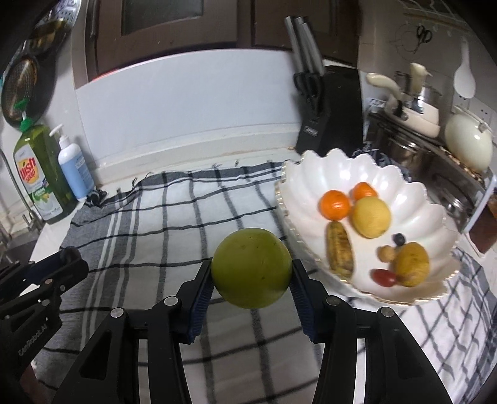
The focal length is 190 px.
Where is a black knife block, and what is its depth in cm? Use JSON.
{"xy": [337, 126], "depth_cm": 34.3}
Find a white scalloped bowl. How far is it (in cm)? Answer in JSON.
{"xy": [297, 181], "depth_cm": 27.2}
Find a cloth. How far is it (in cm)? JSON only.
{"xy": [147, 240], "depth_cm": 24.4}
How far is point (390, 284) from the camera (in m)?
0.164
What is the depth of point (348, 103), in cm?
31.2
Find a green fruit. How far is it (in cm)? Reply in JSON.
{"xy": [251, 268], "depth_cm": 9.2}
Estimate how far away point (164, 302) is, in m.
0.069
